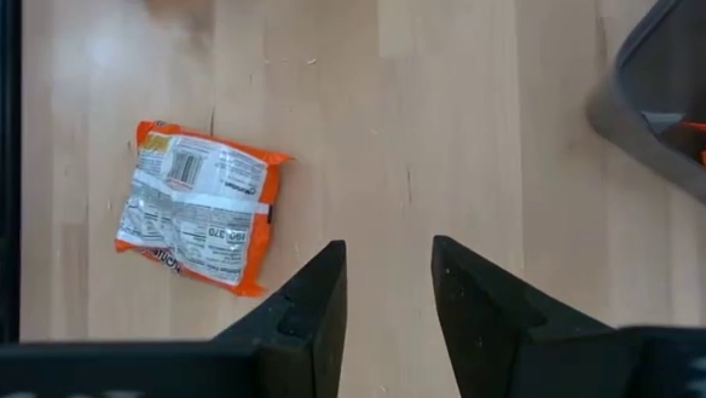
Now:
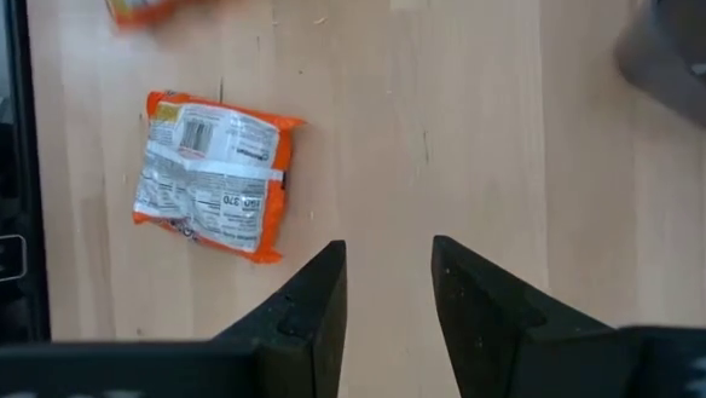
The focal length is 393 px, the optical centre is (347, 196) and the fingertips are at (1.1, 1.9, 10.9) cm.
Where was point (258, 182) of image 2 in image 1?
[244, 215]
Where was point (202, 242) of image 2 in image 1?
[185, 273]
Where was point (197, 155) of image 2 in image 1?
[185, 187]
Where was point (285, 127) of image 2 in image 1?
[274, 163]
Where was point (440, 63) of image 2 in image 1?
[425, 108]
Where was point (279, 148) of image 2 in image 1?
[267, 182]
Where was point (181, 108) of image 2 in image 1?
[171, 139]
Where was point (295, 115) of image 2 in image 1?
[284, 151]
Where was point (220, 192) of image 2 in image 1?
[206, 225]
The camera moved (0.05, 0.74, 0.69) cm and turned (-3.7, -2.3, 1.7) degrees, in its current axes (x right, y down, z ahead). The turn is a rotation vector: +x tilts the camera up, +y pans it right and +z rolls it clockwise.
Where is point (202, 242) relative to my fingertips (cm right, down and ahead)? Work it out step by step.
In image 1: (185, 273)
Lens distortion: small
With the camera's turn undone = (185, 273) rotated by (3.7, 2.3, -1.7) degrees = (207, 250)
Shift in y = 250 - 242 = 8 px, too small to triangulate
Depth by eye ~ 31.6 cm
Right of the camera = (x - centre x) * depth / focal length = (202 - 347) * 31.6 / 393 = -11.7 cm
Down from the camera = (y - centre y) * depth / focal length = (242 - 196) * 31.6 / 393 = 3.7 cm
Offset = (right, down, depth) - fingertips = (-11.7, 3.7, 31.6) - (1.1, 1.9, 10.9) = (-12.8, 1.8, 20.7) cm
Between the fingers? no
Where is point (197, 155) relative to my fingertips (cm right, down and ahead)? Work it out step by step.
In image 1: (185, 187)
Lens distortion: small, but the parallax is too slight for a reliable depth
Depth by eye ~ 28.0 cm
Right of the camera = (x - centre x) * depth / focal length = (197 - 347) * 28.0 / 393 = -10.7 cm
Down from the camera = (y - centre y) * depth / focal length = (155 - 196) * 28.0 / 393 = -2.9 cm
Offset = (right, down, depth) - fingertips = (-10.7, -2.9, 28.0) - (1.1, 1.9, 10.9) = (-11.8, -4.8, 17.1) cm
Between the fingers? no
